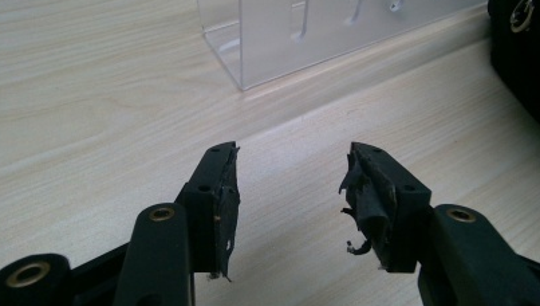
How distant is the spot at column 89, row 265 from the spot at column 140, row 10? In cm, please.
22.2
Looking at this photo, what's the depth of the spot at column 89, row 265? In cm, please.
6.5
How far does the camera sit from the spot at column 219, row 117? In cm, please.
17.7
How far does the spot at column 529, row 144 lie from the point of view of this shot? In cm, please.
18.0
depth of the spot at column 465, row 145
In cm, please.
17.7
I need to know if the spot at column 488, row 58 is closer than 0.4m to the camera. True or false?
True.
